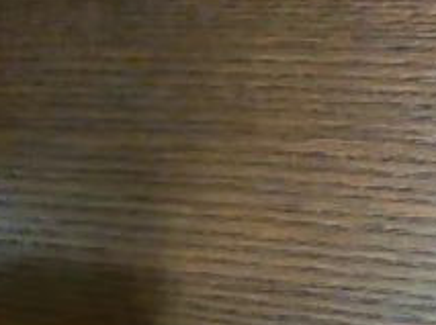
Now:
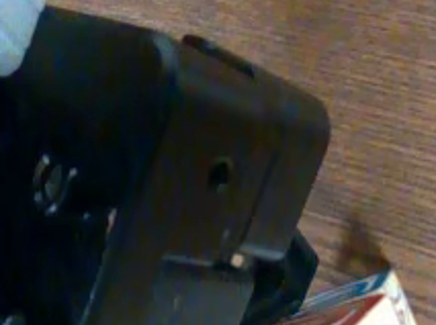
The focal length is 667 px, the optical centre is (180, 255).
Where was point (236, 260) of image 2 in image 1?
moved
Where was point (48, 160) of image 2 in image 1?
moved
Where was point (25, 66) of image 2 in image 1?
moved
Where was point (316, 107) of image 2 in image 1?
moved
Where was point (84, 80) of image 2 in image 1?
moved
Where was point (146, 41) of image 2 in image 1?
moved
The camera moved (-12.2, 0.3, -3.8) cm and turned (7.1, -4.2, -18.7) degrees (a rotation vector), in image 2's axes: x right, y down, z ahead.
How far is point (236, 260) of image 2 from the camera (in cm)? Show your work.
Match in image 1: it moved, so can't triangulate
Estimated depth ≈ 7.7 cm
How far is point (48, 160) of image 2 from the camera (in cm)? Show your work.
Match in image 1: it moved, so can't triangulate
Estimated depth ≈ 7.1 cm
